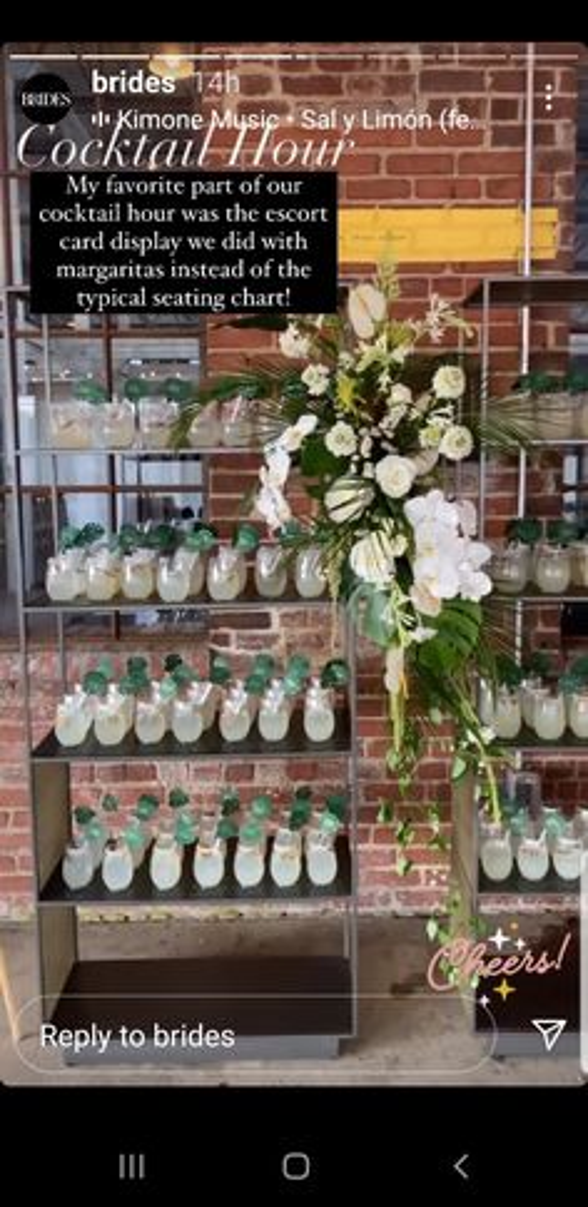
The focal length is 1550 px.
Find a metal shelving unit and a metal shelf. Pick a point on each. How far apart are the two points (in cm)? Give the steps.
Metal shelving unit: at (469, 869), depth ≈ 388.9 cm
Metal shelf: at (205, 745), depth ≈ 384.3 cm
Offset across the image ≈ 73.0 cm
Depth offset = 388.9 - 384.3 = 4.6 cm
Straight-line distance = sqrt(offset across the image^2 + depth offset^2) = sqrt(73.0^2 + 4.6^2) = 73.1 cm
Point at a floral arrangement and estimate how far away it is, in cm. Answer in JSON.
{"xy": [384, 503], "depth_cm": 323.8}
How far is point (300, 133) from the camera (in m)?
2.60
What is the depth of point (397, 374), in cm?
332.4
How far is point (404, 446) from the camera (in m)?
3.32
